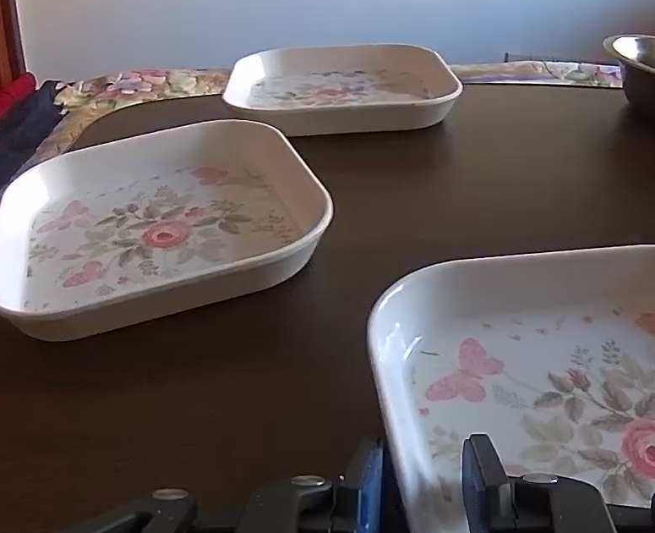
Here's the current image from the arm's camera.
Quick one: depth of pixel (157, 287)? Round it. 22 centimetres
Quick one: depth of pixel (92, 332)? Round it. 23 centimetres
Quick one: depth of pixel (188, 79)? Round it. 135 centimetres
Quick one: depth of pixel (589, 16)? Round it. 193 centimetres
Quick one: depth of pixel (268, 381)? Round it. 20 centimetres
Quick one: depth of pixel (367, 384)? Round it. 20 centimetres
